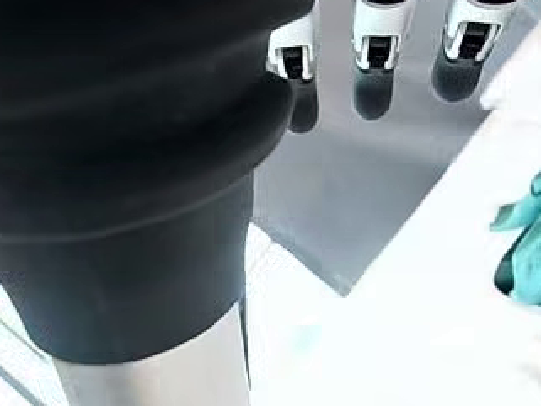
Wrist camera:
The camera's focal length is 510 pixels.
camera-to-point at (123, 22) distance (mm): 50
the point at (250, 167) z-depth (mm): 71
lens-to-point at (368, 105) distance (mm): 191
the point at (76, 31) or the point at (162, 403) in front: point at (76, 31)
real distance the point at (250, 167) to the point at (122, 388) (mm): 36
